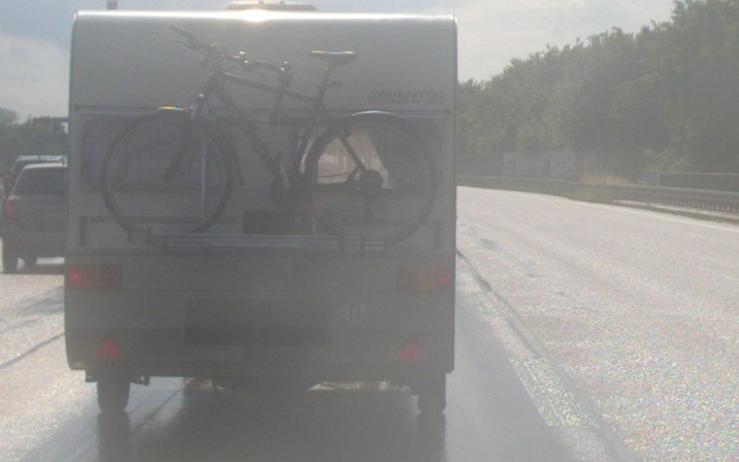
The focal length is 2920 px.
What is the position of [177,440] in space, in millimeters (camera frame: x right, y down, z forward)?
(-1047, 1137, 15962)

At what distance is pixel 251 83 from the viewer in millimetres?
15390

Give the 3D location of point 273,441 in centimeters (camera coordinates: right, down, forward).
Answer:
(-52, 113, 1586)

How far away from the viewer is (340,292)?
51.5 ft

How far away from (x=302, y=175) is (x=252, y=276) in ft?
2.58

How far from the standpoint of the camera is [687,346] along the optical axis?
24038 millimetres

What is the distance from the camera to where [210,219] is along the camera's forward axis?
15.7 metres

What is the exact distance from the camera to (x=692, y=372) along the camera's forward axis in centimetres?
2132

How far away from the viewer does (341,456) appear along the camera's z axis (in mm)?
15671

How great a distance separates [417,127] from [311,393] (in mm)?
1634

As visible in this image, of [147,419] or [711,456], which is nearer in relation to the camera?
[711,456]

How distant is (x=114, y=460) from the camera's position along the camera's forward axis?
1576 centimetres

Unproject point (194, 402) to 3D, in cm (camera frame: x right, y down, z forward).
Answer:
(-94, 92, 1576)

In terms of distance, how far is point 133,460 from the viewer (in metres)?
15.7

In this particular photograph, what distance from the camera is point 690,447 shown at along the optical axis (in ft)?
51.4

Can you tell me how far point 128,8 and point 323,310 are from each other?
99.5 inches

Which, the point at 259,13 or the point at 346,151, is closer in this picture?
the point at 346,151

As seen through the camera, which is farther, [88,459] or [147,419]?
[147,419]

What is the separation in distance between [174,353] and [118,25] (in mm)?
1821

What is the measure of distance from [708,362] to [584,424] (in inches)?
211

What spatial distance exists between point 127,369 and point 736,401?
4.69 meters
